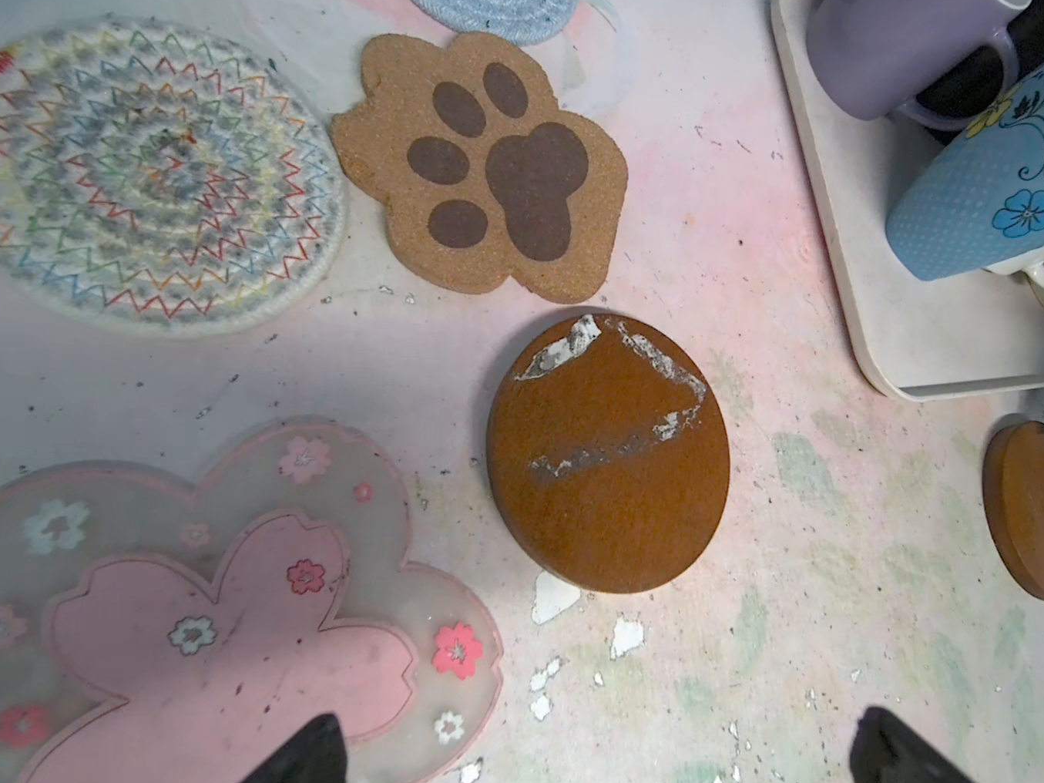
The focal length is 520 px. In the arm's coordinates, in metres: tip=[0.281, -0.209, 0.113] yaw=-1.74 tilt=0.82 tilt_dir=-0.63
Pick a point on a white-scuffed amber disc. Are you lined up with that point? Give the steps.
White-scuffed amber disc: at (605, 449)
Where the gripper would land if lowered straight down: (467, 654)
Error right in the picture ≈ 0.050 m
Error up in the picture ≈ 0.071 m
Picture right, in the arm's axes = (cos(yaw), sin(yaw)) = (cos(-1.74), sin(-1.74)) = (-0.168, -0.986)
Picture up, in the arm's axes = (-sin(yaw), cos(yaw)) = (0.986, -0.168)
Move = error right × picture right + error up × picture up = 0.050 × (-0.168, -0.986) + 0.071 × (0.986, -0.168) = (0.062, -0.061) m
Target = tip + move = (0.281, -0.209) + (0.062, -0.061) = (0.343, -0.270) m
Distance to move = √(0.062² + (-0.061)²) = 0.087 m
Lined up (within 0.02 m)? 0.087 ≥ 0.02, so no
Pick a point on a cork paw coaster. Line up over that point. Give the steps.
Cork paw coaster: at (486, 169)
Where the gripper would land if lowered straight down: (467, 654)
Error right in the picture ≈ -0.004 m
Error up in the picture ≈ 0.181 m
Picture right, in the arm's axes = (cos(yaw), sin(yaw)) = (cos(-1.74), sin(-1.74)) = (-0.168, -0.986)
Picture up, in the arm's axes = (-sin(yaw), cos(yaw)) = (0.986, -0.168)
Move = error right × picture right + error up × picture up = -0.004 × (-0.168, -0.986) + 0.181 × (0.986, -0.168) = (0.179, -0.026) m
Target = tip + move = (0.281, -0.209) + (0.179, -0.026) = (0.460, -0.235) m
Distance to move = √(0.179² + (-0.026)²) = 0.181 m
Lined up before the move (within 0.02 m)? 0.181 ≥ 0.02, so no
